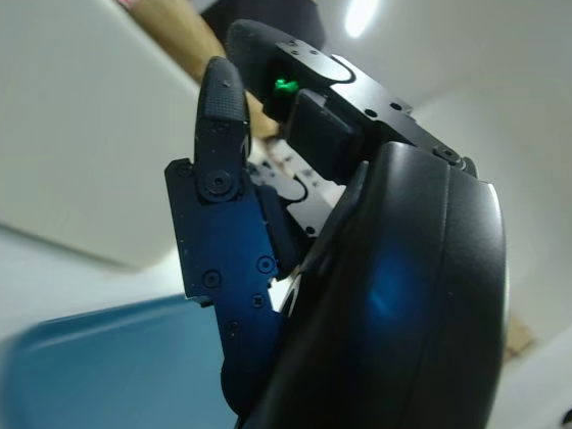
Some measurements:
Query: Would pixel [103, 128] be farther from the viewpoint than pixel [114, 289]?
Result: No.
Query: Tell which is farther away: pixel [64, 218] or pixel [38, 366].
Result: Pixel [64, 218], I'd say.
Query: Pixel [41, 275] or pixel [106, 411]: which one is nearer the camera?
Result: Pretty sure it's pixel [106, 411].
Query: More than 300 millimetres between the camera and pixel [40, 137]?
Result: No.
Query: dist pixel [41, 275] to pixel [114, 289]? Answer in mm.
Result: Just about 54 millimetres.
